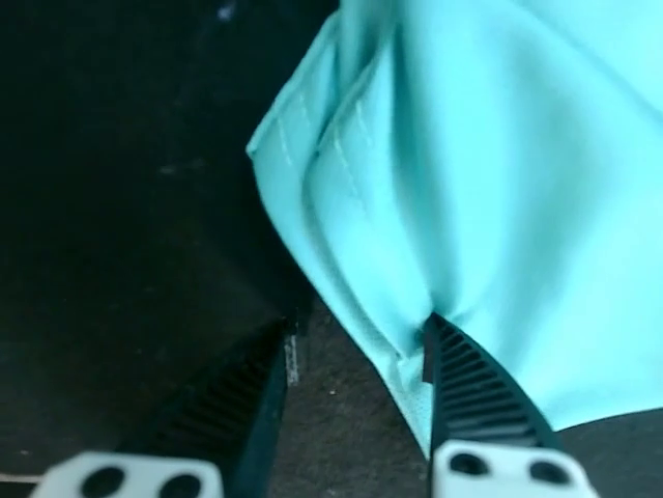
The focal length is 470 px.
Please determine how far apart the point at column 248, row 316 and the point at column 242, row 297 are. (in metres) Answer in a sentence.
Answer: The segment joining the point at column 248, row 316 and the point at column 242, row 297 has a length of 0.007 metres.
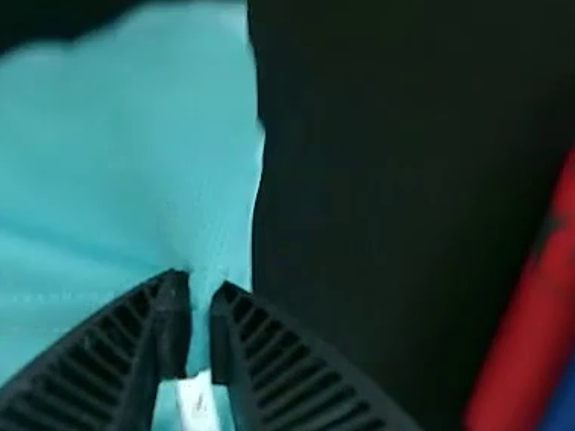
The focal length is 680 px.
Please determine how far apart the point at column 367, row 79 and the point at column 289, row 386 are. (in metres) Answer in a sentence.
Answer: The segment joining the point at column 367, row 79 and the point at column 289, row 386 has a length of 0.164 metres.
